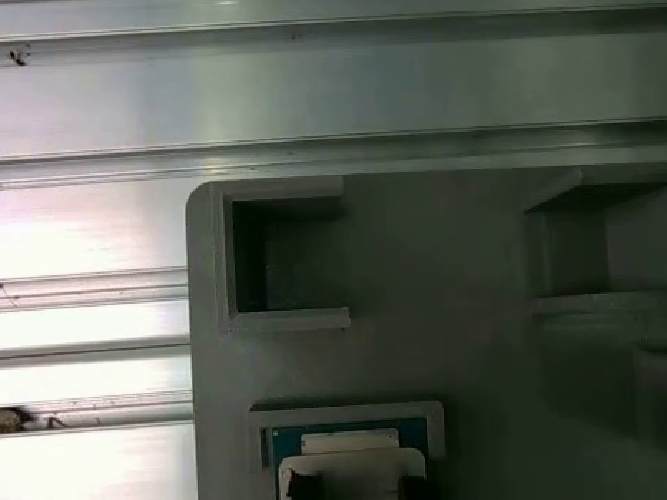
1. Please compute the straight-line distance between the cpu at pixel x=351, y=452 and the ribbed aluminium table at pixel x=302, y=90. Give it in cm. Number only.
11.6
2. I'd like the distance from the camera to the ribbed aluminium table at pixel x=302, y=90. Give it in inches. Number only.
7.5
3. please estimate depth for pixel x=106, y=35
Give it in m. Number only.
0.191
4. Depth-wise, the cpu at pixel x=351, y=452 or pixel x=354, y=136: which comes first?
cpu at pixel x=351, y=452
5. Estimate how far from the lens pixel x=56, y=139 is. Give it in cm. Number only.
18.7
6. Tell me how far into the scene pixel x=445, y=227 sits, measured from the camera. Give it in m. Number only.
0.182
